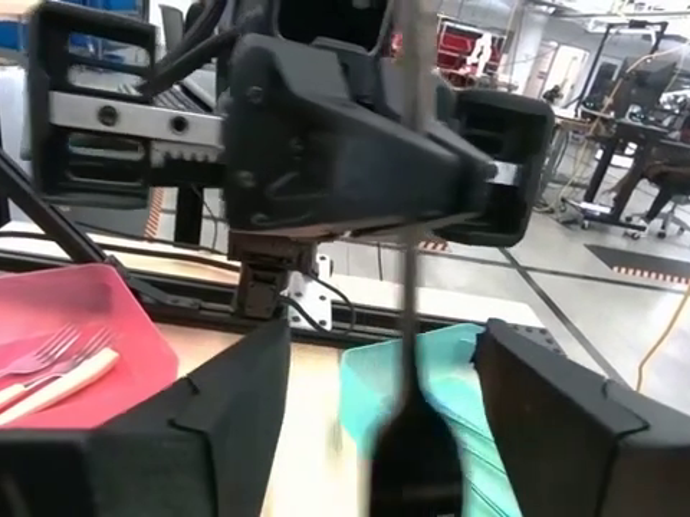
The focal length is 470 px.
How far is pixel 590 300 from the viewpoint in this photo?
2979 mm

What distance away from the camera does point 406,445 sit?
94 mm

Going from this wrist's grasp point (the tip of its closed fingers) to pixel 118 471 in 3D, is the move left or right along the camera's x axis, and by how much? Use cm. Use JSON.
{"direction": "left", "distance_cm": 3.0}

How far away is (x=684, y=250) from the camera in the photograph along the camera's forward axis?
438.8 cm

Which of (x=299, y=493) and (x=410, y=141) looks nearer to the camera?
(x=410, y=141)

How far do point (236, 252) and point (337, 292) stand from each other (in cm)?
15.3

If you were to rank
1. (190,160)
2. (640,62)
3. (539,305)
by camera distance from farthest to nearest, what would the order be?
1. (640,62)
2. (539,305)
3. (190,160)

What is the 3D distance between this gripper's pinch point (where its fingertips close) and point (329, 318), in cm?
45.4

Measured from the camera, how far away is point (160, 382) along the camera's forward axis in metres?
0.359

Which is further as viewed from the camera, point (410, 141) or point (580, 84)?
point (580, 84)

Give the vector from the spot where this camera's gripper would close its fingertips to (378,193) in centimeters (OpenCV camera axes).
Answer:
(-0.1, -3.4, 0.1)

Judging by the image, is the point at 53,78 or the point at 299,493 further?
the point at 299,493

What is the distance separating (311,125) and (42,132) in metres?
0.081

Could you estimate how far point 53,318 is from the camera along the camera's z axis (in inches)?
17.99

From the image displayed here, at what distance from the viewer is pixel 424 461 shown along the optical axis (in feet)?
0.306

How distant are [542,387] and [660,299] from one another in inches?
150.62

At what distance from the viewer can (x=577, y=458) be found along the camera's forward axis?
0.219 ft

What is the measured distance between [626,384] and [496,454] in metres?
2.182

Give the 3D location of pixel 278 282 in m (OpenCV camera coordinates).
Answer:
(-0.073, 0.026, 0.508)

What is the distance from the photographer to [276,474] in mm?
372

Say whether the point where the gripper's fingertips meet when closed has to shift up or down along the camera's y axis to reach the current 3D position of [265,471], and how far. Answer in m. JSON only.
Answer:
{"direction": "down", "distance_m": 0.022}

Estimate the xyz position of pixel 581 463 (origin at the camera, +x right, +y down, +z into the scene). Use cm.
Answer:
(3.3, 2.9, 6.6)

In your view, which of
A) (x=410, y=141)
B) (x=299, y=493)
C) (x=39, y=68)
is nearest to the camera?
(x=410, y=141)

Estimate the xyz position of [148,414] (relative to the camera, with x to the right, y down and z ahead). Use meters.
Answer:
(-0.027, 0.022, 0.064)

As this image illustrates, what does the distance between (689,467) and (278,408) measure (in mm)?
70

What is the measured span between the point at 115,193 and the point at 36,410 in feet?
0.986

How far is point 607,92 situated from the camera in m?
4.741
